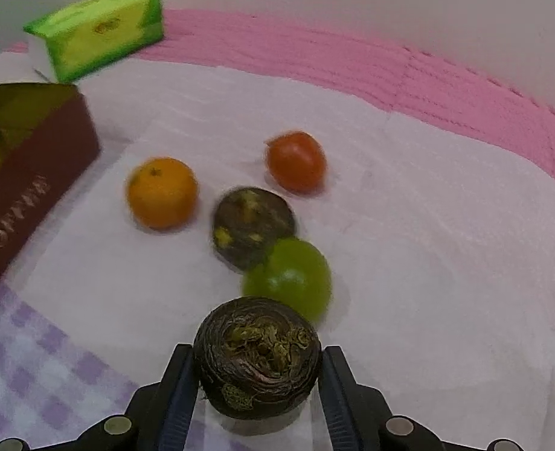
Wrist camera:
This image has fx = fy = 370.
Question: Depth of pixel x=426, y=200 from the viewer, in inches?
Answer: It's about 8.3 in away.

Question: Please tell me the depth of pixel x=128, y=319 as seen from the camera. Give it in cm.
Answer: About 15.6 cm.

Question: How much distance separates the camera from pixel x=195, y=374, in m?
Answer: Close to 0.108 m.

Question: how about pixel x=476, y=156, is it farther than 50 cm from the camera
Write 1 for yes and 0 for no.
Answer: 0

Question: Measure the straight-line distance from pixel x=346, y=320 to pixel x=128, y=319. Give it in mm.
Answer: 99 mm or so.

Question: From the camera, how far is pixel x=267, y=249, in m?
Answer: 0.150 m or so.

